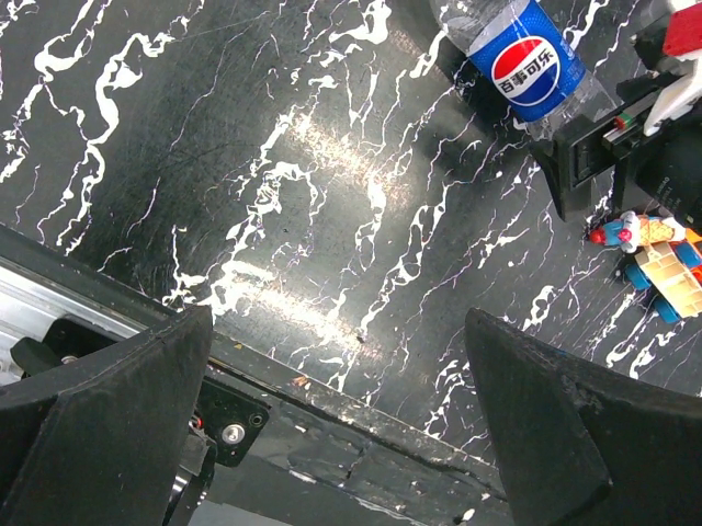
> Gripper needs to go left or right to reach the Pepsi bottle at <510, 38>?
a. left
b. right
b. right
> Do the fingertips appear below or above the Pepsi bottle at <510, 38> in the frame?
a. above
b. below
b. below
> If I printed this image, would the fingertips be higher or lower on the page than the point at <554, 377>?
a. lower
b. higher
b. higher
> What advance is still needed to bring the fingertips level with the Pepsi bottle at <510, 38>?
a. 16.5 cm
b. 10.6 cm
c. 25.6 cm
c. 25.6 cm
